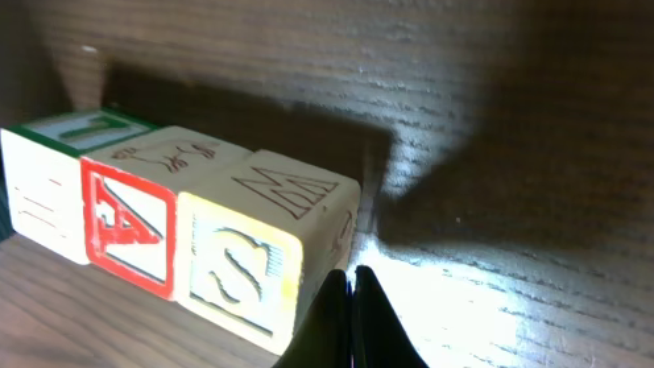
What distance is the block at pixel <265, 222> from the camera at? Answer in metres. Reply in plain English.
In this image, the depth of the block at pixel <265, 222> is roughly 0.083 m.

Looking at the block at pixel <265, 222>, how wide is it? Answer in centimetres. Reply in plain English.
The span of the block at pixel <265, 222> from edge to edge is 3.5 cm.

